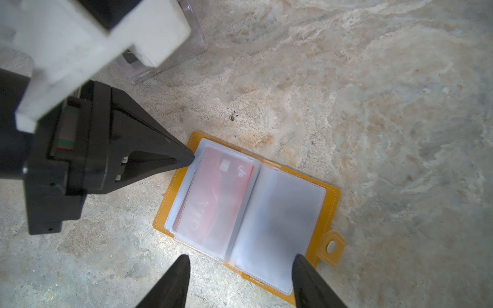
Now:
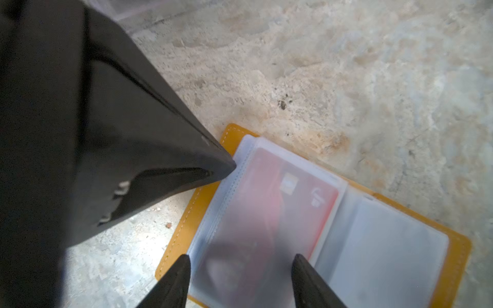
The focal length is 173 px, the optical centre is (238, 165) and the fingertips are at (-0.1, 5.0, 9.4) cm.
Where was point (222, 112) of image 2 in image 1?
[195, 125]
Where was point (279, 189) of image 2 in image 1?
[219, 169]
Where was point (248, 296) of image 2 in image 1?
[207, 231]
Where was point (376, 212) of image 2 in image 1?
[280, 177]
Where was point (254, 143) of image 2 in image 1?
[205, 143]
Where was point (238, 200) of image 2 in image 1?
[197, 177]
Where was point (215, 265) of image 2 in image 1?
[185, 217]
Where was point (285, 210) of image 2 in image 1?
[223, 181]
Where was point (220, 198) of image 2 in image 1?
[188, 177]
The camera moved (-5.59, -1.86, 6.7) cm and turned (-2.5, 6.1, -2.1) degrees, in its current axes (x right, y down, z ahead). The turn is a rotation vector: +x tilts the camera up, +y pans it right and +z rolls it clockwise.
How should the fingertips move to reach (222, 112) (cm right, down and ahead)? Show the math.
Same point in image 1: (195, 125)
Lens distortion: small
With the camera's turn undone = (195, 125) rotated by (2.5, -6.1, 2.1) degrees = (176, 114)
Shift in x = 176 - 222 = -46 px
Pixels from centre = 176 - 238 = -62 px
Depth = (focal length × move right - pixels from centre × move ahead) / shift = (173 × (-5.59) - (-62) × 6.7) / (-46) = (-967.07 - (-415.4)) / (-46) = -551.67 / (-46) = 12.0 cm
Right of the camera ≈ -1.1 cm
Down from the camera ≈ -3.5 cm
From the fingertips = (right, down, depth) - fingertips = (-1.1, -3.5, 12.0) - (-0.1, 5.0, 9.4) = (-1.0, -8.5, 2.6) cm
Would the fingertips close on that exact spot? no
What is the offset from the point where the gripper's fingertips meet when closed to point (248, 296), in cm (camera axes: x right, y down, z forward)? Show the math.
Same point in image 1: (207, 231)
Lens distortion: small
With the camera's turn undone = (207, 231) rotated by (2.5, -6.1, 2.1) degrees = (186, 223)
Shift in y = 223 - 296 = -73 px
Pixels from centre = 223 - 165 = 58 px
Depth = (focal length × move down - pixels from centre × move ahead) / shift = (173 × (-1.86) - 58 × 6.7) / (-73) = (-321.78 - 388.6) / (-73) = -710.38 / (-73) = 9.7 cm
Right of the camera ≈ 0.6 cm
Down from the camera ≈ 6.8 cm
From the fingertips = (right, down, depth) - fingertips = (0.6, 6.8, 9.7) - (-0.1, 5.0, 9.4) = (0.7, 1.8, 0.3) cm
Would the fingertips close on that exact spot? maybe
